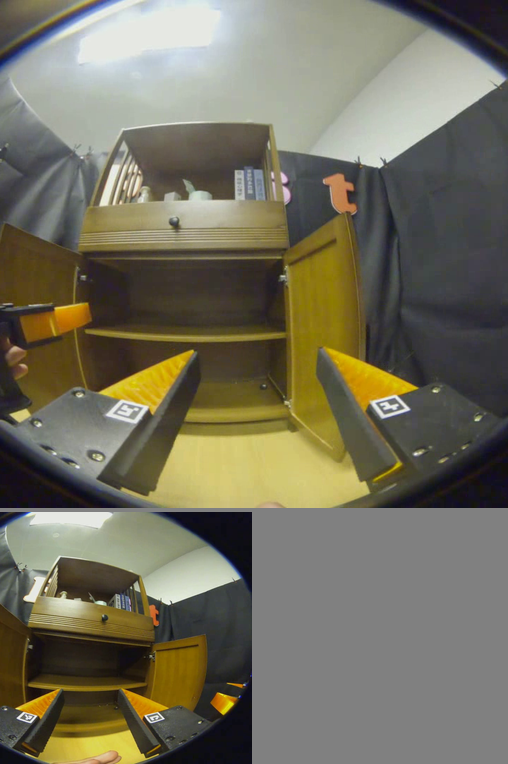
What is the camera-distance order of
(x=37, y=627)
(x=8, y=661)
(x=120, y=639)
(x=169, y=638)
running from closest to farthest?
(x=8, y=661) < (x=37, y=627) < (x=120, y=639) < (x=169, y=638)

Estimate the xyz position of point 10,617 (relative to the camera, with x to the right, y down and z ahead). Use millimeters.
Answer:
(-222, -50, 127)

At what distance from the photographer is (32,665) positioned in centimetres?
28.2

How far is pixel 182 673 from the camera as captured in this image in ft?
0.996

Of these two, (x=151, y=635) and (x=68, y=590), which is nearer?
(x=151, y=635)

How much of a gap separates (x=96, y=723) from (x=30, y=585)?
3.483 ft

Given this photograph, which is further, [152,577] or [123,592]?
[152,577]

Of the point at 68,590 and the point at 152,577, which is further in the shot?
the point at 152,577

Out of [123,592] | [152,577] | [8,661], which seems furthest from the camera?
[152,577]

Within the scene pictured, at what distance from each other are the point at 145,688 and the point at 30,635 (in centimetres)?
48.7

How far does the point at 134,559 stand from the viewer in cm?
113.6

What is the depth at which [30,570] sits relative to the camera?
1.581 feet

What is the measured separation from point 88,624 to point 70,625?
0.057 metres

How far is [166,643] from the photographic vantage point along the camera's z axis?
15.43 inches

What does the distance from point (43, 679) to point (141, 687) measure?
0.423 m

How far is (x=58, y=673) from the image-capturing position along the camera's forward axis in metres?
0.508

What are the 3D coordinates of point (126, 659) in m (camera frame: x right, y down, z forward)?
(0.005, 0.140, 0.642)

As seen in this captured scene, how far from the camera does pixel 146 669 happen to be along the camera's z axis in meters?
0.462

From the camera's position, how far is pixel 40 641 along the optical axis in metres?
0.395

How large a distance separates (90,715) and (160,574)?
1843 mm

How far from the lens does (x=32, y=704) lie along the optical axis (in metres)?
0.063

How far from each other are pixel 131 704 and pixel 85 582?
73.9 centimetres

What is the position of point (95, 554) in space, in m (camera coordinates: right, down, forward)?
(-0.251, -1.121, 0.946)
